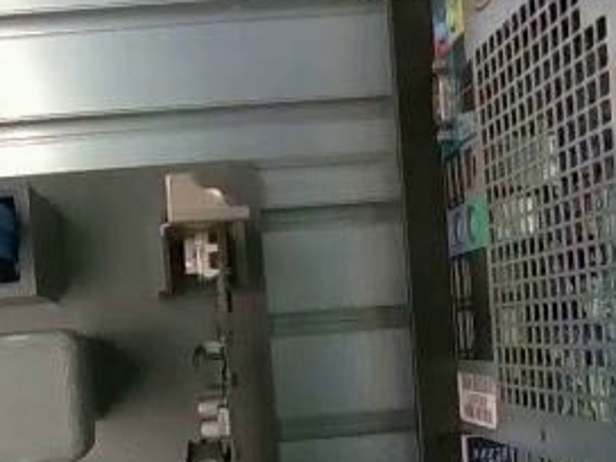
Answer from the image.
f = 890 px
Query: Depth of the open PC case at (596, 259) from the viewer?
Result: The z-distance from the camera to the open PC case at (596, 259) is 21.9 centimeters.
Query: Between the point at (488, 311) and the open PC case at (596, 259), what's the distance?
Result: distance from the point at (488, 311) to the open PC case at (596, 259) is roughly 7.9 centimeters
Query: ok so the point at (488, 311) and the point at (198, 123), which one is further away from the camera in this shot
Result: Comparing how far the point at (488, 311) and the point at (198, 123) are from the camera, the farther is the point at (198, 123).
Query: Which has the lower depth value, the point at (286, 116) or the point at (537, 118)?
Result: Between the point at (286, 116) and the point at (537, 118), the one more in the foreground is the point at (537, 118).
